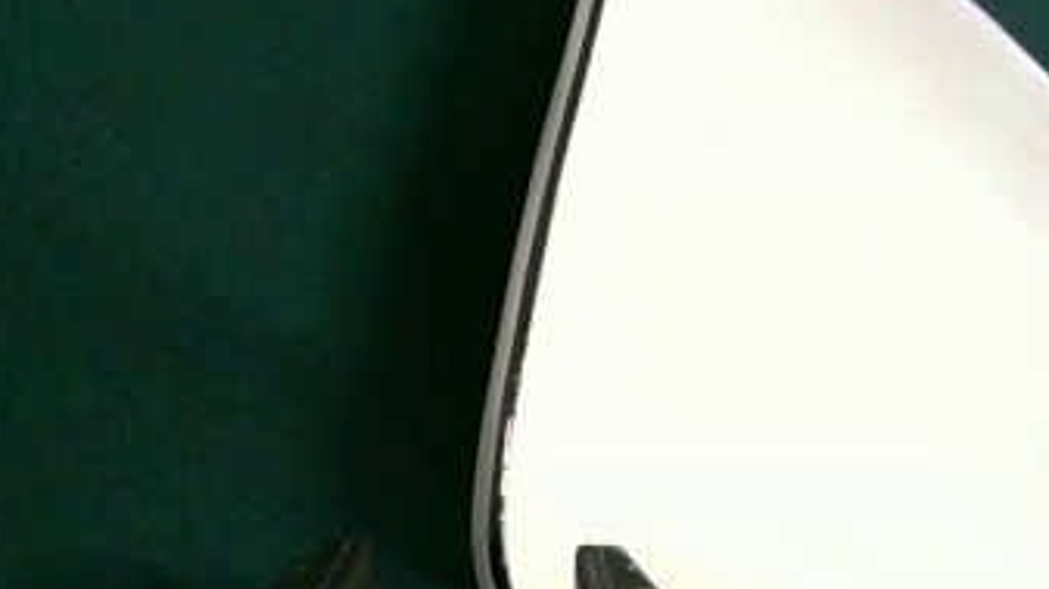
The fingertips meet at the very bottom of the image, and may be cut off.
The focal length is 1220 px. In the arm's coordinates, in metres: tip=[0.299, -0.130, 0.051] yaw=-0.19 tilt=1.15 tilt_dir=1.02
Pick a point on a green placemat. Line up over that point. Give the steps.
Green placemat: pixel (26, 185)
Spot straight below the gripper: (335, 576)
Offset right in the image: about -0.047 m
Offset up in the image: about 0.049 m
Image right, in the arm's axes = (cos(yaw), sin(yaw)) = (cos(-0.19), sin(-0.19)) = (0.982, -0.189)
Image up, in the arm's axes = (-sin(yaw), cos(yaw)) = (0.189, 0.982)
Move = offset right * image right + offset up * image up = -0.047 * (0.982, -0.189) + 0.049 * (0.189, 0.982) = (-0.037, 0.057) m
Goal = tip + move = (0.299, -0.130) + (-0.037, 0.057) = (0.262, -0.073) m
Distance to move = sqrt((-0.037)^2 + 0.057^2) = 0.068 m
Already lined up (within 0.02 m)? 0.068 >= 0.02, so no
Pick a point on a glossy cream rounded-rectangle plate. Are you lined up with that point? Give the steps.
Glossy cream rounded-rectangle plate: pixel (873, 344)
Spot straight below the gripper: (335, 576)
Offset right in the image: about 0.118 m
Offset up in the image: about 0.047 m
Image right, in the arm's axes = (cos(yaw), sin(yaw)) = (cos(-0.19), sin(-0.19)) = (0.982, -0.189)
Image up, in the arm's axes = (-sin(yaw), cos(yaw)) = (0.189, 0.982)
Move = offset right * image right + offset up * image up = 0.118 * (0.982, -0.189) + 0.047 * (0.189, 0.982) = (0.125, 0.024) m
Goal = tip + move = (0.299, -0.130) + (0.125, 0.024) = (0.424, -0.106) m
Distance to move = sqrt(0.125^2 + 0.024^2) = 0.127 m
Lined up (within 0.02 m)? 0.127 >= 0.02, so no
